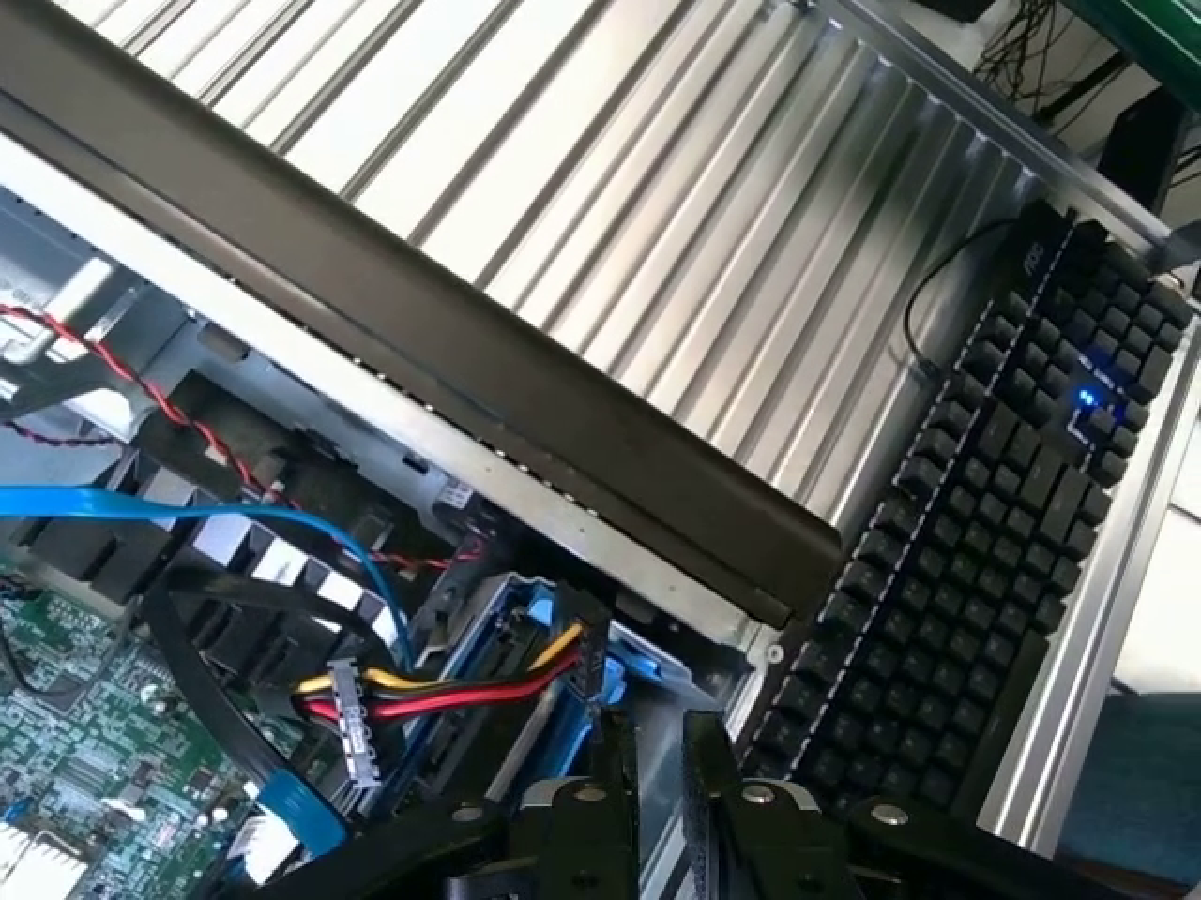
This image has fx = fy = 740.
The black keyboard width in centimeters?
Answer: 11.7 centimetres.
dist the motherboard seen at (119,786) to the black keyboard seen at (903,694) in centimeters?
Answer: 34.1 centimetres.
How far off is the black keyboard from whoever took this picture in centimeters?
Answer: 35.7 centimetres.
